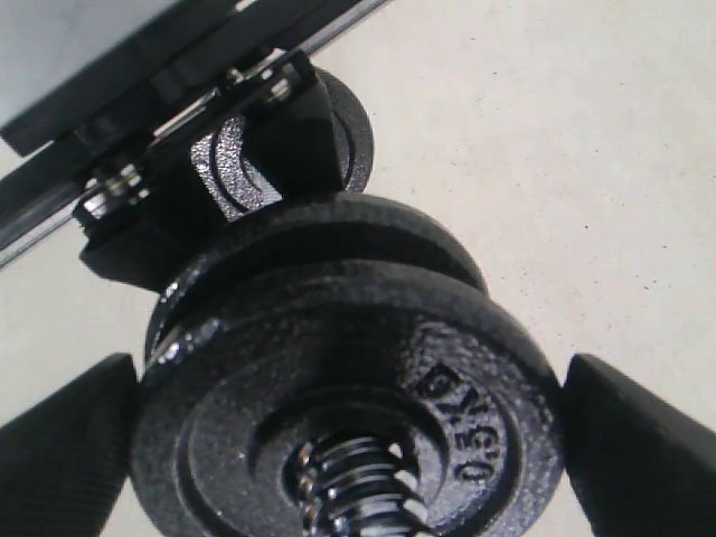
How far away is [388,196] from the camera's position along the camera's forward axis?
0.316 metres

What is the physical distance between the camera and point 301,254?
0.337 feet

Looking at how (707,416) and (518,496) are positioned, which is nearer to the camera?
(518,496)

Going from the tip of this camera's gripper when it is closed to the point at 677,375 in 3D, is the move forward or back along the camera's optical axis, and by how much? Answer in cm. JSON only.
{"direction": "forward", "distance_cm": 12.3}

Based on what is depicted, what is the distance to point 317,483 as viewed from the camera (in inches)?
2.79

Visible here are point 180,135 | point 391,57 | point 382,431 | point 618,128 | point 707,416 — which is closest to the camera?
point 382,431

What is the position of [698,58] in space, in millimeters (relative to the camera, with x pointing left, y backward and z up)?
(-200, -324, 108)

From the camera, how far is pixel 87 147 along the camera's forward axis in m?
0.117

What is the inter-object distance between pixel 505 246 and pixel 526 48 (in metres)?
0.144

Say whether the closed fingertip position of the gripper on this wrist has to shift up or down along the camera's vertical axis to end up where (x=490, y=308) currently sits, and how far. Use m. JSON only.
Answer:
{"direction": "up", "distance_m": 0.021}

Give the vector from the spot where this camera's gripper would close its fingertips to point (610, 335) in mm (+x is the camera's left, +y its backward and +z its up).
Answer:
(-118, -136, -10)

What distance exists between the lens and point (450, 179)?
1.030ft

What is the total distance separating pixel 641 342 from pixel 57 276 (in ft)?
1.038

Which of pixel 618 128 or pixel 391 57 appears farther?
pixel 391 57

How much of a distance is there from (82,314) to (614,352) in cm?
27.9

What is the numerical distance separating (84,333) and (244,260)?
24.9cm

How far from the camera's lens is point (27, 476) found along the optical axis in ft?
0.236

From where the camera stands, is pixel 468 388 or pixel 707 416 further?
pixel 707 416

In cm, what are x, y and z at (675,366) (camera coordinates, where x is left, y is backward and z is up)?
(-14.0, -24.5, -5.4)

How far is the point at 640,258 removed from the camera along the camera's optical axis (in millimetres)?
271

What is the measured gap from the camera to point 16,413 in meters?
0.292

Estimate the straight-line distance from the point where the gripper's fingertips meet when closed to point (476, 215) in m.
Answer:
0.197

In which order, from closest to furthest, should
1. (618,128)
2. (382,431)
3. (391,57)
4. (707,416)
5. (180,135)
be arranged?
(382,431) → (180,135) → (707,416) → (618,128) → (391,57)

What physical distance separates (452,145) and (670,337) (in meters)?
0.151

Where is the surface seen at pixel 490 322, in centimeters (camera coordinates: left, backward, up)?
(-2.2, -9.1, -1.3)

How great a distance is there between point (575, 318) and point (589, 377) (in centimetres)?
17.6

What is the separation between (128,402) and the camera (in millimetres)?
98
